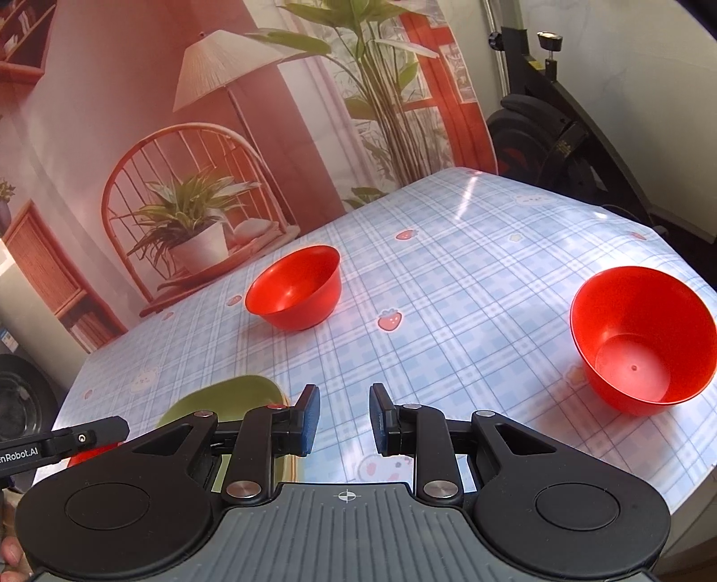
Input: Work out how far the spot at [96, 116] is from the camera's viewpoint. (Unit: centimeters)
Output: 48.0cm or so.
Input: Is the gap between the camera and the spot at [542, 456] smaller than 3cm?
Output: No
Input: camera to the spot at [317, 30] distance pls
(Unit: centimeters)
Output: It's 49.7cm away.
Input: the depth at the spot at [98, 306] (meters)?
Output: Its depth is about 0.725m.
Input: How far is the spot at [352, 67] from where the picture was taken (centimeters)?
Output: Roughly 55.6cm.
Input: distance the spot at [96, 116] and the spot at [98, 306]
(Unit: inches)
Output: They're about 19.3in apart.
